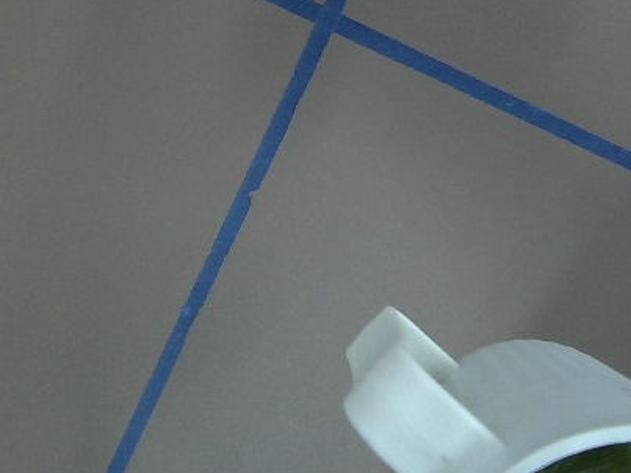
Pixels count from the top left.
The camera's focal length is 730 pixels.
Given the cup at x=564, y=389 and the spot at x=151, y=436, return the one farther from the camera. The spot at x=151, y=436.
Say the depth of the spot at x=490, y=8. 361 mm.
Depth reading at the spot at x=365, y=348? 172 mm.
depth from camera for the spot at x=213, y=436 470 mm.
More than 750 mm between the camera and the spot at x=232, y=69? No.
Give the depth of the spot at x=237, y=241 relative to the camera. 411 mm.
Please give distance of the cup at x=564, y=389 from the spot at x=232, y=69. 260 mm.
